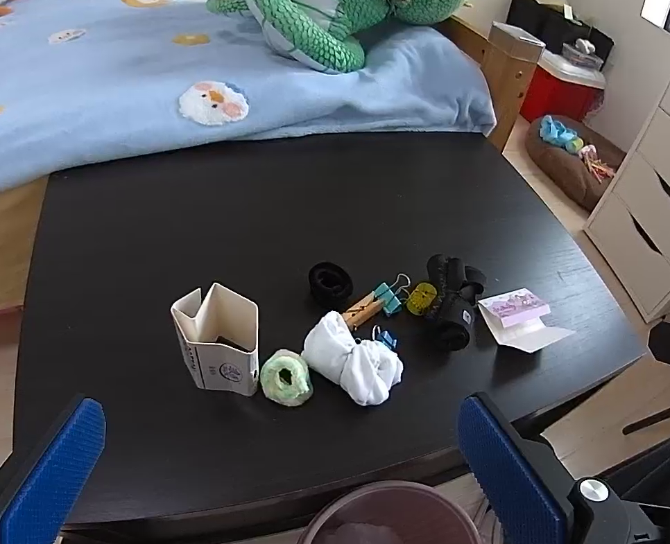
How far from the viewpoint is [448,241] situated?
16.65 inches

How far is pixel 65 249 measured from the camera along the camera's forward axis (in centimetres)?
34.0

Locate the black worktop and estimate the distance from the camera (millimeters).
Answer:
[207, 202], 407 millimeters

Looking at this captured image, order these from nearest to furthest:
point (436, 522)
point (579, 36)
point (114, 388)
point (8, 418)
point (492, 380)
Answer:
point (114, 388) < point (492, 380) < point (436, 522) < point (8, 418) < point (579, 36)

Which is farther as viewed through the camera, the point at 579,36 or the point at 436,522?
the point at 579,36

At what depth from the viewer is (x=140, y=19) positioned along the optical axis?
2.348 ft

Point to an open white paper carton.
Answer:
[216,337]

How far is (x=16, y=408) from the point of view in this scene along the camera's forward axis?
0.783 feet

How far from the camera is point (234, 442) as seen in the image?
263 mm

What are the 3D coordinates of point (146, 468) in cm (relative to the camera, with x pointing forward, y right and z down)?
(23.8, -12.0, 12.9)

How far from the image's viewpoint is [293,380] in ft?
0.88

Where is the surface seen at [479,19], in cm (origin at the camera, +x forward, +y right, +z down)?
(149.2, 63.5, -104.6)

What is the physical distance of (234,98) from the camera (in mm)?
471

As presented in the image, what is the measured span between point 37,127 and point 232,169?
247mm

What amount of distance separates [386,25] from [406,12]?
5.7 cm

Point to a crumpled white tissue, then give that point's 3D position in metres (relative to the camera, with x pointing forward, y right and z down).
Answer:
(352, 357), at (0.282, 0.012, 0.057)

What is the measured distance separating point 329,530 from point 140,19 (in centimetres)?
100.4

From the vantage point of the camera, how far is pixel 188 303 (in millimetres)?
259

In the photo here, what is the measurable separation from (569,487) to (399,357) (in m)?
0.26

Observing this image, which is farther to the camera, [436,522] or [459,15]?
[459,15]
